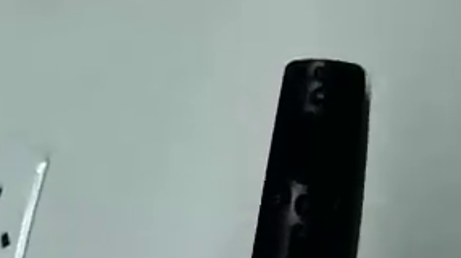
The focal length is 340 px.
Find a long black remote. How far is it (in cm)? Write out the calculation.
Position in the image: (310, 216)
Edges: (257, 231), (356, 247)
Size in pixels = √((356 - 257)² + (247 - 231)²) = 100 px
True size ≈ 4.2 cm
Depth = focal length × true size / size in pixels = 340 × 4.2 / 100 = 14.3 cm
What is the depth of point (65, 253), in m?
0.16
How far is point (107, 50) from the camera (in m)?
0.21
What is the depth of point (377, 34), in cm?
18.2
